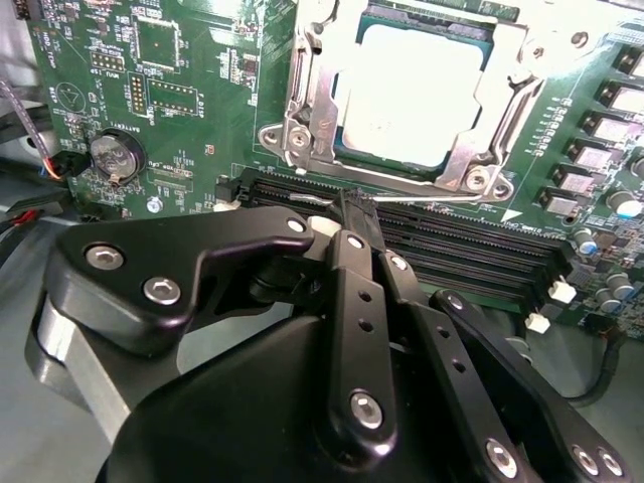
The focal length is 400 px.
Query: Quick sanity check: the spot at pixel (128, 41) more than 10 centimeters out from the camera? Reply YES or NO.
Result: YES.
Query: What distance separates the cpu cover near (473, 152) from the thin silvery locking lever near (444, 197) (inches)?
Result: About 0.9 inches.
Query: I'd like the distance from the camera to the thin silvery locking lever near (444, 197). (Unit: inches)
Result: About 6.3 inches.
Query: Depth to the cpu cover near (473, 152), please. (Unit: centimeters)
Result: About 14.4 centimeters.
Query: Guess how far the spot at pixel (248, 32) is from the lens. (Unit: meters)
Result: About 0.137 meters.
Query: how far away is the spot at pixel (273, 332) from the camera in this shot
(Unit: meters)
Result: About 0.082 meters.
